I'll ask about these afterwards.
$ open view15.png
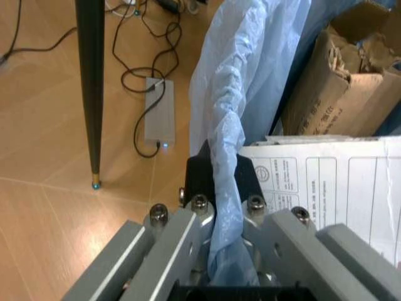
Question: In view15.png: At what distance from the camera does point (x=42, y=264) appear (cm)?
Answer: ~66.5 centimeters

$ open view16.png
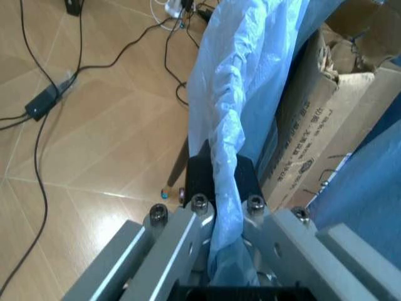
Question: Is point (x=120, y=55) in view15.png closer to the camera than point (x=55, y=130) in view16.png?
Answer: no

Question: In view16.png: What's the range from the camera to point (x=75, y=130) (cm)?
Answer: ~83.9 centimeters

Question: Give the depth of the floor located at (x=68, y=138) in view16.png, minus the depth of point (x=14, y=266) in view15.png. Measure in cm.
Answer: 17.9 centimeters

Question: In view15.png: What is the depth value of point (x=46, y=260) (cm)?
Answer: ~67.1 centimeters

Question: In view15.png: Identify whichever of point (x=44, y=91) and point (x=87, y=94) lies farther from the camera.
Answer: point (x=44, y=91)

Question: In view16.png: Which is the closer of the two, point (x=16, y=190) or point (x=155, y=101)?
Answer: point (x=16, y=190)

